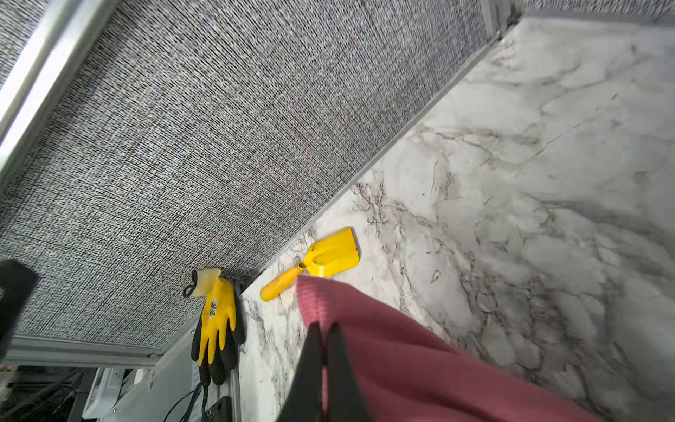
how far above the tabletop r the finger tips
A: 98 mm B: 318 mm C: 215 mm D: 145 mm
C: 215 mm
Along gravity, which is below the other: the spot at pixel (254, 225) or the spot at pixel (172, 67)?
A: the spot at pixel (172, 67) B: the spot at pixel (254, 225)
B: the spot at pixel (254, 225)
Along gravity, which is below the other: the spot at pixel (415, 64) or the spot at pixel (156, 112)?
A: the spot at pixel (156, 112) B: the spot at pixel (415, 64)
B: the spot at pixel (415, 64)
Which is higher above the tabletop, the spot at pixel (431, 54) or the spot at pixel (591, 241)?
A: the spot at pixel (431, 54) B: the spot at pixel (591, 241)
A: the spot at pixel (431, 54)
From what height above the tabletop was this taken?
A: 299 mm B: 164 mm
A: 299 mm
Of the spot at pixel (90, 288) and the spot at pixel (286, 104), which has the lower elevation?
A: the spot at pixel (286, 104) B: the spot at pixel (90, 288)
A: the spot at pixel (286, 104)
